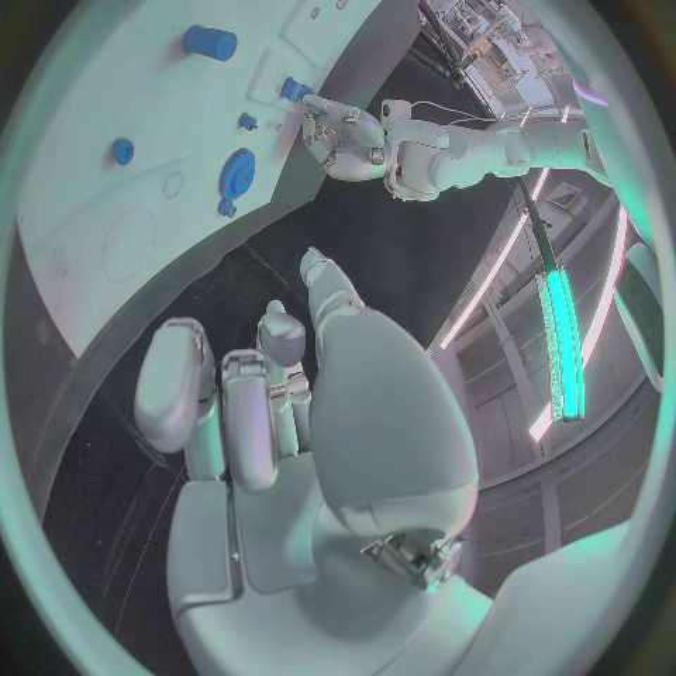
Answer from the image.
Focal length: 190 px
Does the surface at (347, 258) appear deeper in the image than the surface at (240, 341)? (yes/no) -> yes
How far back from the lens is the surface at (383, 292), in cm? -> 113.5
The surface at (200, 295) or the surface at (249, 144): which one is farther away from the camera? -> surface at (200, 295)
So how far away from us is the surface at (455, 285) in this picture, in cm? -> 110.9
